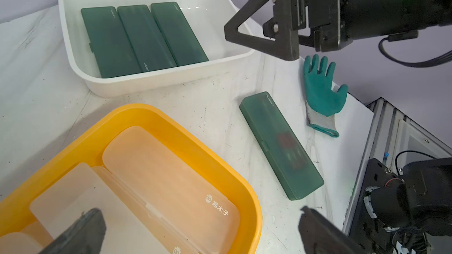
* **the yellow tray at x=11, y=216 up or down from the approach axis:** down
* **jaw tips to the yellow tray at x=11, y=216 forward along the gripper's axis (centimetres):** 8
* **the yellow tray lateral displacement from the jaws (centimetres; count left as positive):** +20
